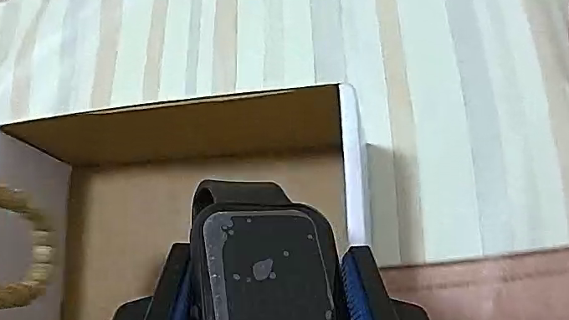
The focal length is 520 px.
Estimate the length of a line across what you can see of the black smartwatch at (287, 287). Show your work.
True size ≈ 3.3 cm
Opposite edges: (191, 293), (343, 285)
Size in pixels = √((343 - 191)² + (293 - 285)²) = 152 px
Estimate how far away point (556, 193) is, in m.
0.23
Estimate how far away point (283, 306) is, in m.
0.10
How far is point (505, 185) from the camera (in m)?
0.23
